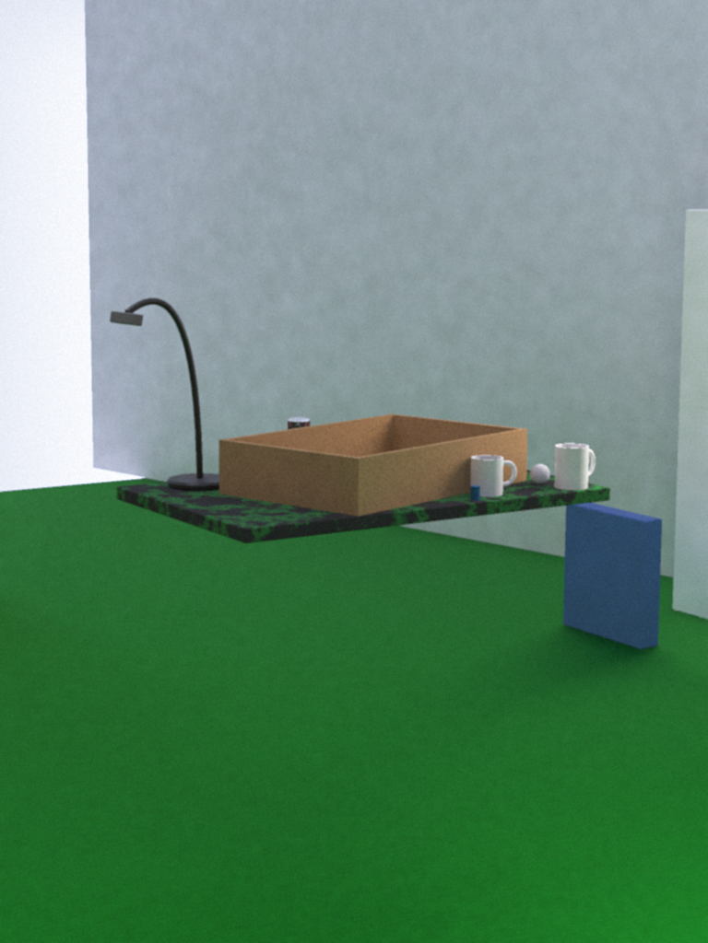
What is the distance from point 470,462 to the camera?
13.193 ft

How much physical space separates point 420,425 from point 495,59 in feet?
10.132

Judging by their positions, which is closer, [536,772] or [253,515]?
[253,515]

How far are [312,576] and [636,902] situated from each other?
313.9cm

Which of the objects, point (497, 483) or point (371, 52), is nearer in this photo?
point (497, 483)

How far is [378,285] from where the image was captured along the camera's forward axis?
7617 mm

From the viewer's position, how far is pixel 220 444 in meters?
3.978

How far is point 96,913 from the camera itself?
142.75 inches

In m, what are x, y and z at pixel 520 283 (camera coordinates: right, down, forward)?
(0.647, -0.733, 7.075)

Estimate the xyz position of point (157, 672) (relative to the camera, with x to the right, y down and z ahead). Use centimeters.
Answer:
(-58.2, 59.6, 538.6)

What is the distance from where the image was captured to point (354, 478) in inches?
147.15

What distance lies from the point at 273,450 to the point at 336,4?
419.3cm

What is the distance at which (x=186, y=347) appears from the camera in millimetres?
4021

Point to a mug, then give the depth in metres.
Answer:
(490, 474), 3.971 metres

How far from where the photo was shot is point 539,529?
7142mm

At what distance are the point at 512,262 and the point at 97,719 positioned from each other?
2942 millimetres

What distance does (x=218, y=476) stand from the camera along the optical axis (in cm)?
411.8

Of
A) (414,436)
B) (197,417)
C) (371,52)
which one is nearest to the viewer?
(197,417)
